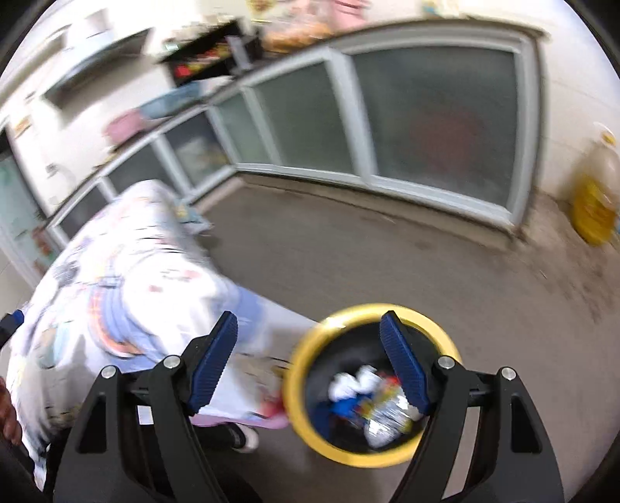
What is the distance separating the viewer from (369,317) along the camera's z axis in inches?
15.57

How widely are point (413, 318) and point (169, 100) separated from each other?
1.76 m

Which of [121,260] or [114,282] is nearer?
[114,282]

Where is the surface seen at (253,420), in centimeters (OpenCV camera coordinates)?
(-7.7, 22.5, 25.2)

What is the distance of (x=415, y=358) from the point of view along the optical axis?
0.08 metres

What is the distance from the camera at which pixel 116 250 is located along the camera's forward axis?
0.897ft

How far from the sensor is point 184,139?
1351mm

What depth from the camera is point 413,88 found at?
53.4cm

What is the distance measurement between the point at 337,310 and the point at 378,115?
26.38 inches

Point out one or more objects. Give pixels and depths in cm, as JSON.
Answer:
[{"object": "yellow-rimmed bin", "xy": [372, 383], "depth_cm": 42.2}]

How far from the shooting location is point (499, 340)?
1.549ft

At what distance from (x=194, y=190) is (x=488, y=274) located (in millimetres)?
1777

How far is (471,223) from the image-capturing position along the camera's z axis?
2.300 ft

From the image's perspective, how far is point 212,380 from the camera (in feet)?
0.24

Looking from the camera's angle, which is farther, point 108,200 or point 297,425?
point 108,200

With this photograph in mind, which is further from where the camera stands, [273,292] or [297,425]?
[273,292]

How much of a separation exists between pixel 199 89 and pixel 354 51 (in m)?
1.26

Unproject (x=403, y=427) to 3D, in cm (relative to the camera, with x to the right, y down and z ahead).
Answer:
(15.6, 29.7, 29.8)
